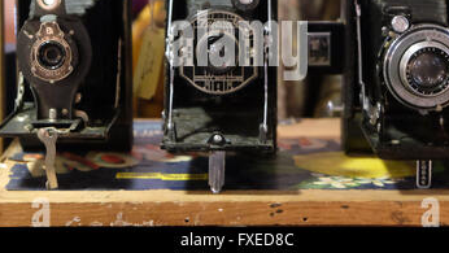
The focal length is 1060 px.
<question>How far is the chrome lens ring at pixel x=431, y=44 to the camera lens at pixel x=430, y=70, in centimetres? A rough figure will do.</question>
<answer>~2 centimetres</answer>
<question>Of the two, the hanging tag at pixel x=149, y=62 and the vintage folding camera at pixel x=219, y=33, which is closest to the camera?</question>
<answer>the vintage folding camera</answer>
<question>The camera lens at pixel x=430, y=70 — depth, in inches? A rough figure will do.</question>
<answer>~28 inches</answer>
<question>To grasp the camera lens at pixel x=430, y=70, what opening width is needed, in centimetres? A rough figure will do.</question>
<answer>~3 centimetres</answer>
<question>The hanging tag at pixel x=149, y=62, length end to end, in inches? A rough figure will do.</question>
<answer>~2 inches</answer>
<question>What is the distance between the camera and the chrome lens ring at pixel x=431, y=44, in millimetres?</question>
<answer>~710 millimetres</answer>
